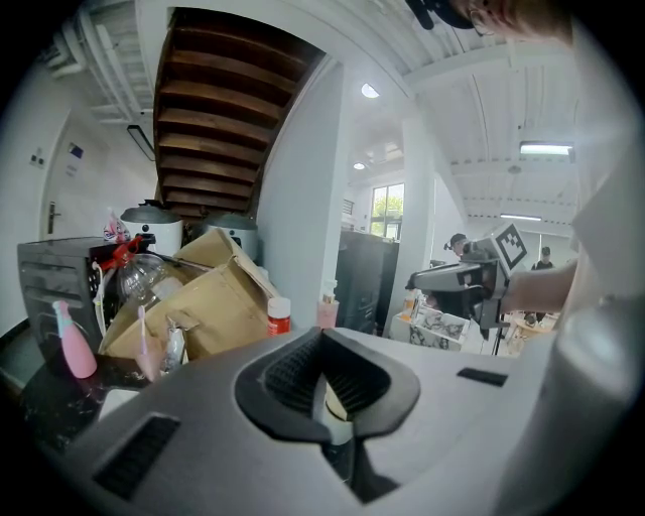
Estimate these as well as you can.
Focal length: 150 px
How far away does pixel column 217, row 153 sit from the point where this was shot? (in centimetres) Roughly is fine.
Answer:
about 128 cm
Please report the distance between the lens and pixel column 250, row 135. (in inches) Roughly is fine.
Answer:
about 49 in
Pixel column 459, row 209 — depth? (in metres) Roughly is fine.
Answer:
about 3.51 m
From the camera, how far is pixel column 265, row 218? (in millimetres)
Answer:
about 1921 mm
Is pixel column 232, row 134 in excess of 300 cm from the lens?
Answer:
no
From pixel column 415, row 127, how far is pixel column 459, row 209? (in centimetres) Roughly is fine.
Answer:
about 391 cm
